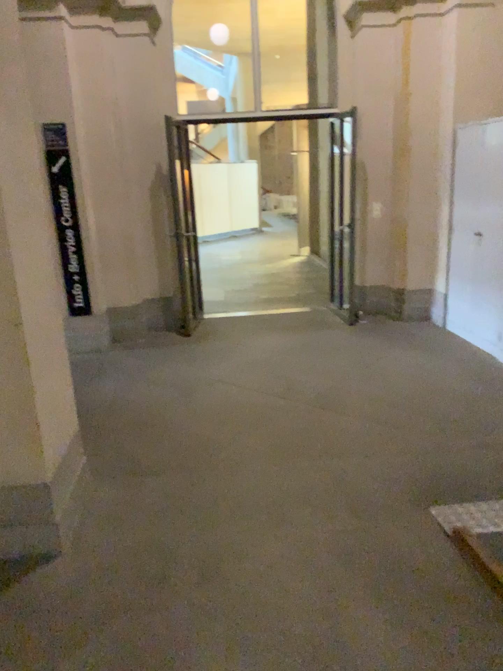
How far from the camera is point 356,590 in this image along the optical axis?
213 cm

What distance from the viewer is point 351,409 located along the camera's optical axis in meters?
3.78

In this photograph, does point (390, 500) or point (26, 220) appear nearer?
point (26, 220)

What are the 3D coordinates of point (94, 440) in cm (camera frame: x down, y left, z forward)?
(71, 99, 349)

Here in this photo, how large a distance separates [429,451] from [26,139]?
2.59 meters

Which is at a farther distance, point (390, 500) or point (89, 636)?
point (390, 500)

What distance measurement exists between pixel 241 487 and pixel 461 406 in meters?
1.72

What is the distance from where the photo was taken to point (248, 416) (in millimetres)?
3734

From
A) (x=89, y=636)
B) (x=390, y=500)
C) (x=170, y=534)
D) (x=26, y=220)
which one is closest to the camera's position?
(x=89, y=636)

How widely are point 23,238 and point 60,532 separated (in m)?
1.27

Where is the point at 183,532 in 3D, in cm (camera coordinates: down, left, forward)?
(93, 31, 254)

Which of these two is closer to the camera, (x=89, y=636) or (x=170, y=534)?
(x=89, y=636)

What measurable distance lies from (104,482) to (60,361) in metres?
0.77

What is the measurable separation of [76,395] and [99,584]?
2192mm

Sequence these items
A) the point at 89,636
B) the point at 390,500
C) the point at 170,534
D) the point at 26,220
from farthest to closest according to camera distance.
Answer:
the point at 390,500 → the point at 170,534 → the point at 26,220 → the point at 89,636

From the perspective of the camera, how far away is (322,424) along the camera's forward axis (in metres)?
3.56

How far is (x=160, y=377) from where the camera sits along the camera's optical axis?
15.0 feet

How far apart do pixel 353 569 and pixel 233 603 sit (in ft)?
1.67

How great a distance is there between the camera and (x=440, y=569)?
222 centimetres

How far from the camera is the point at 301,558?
2.33 meters

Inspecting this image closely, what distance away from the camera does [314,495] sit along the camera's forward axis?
9.12 ft

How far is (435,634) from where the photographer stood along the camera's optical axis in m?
1.90

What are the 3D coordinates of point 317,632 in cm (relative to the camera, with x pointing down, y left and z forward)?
(107, -23, 195)
